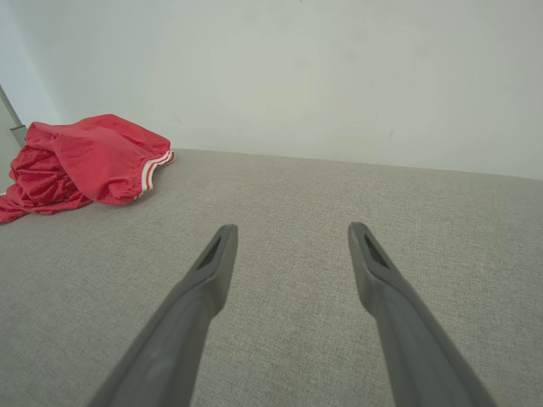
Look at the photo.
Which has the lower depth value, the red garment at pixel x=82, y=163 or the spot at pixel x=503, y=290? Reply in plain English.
The spot at pixel x=503, y=290 is closer.

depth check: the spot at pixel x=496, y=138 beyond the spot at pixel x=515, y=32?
yes

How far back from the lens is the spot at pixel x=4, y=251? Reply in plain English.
About 36.9 cm from the camera.

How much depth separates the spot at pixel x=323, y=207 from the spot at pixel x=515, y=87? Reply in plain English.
The gap is 11.3 cm.

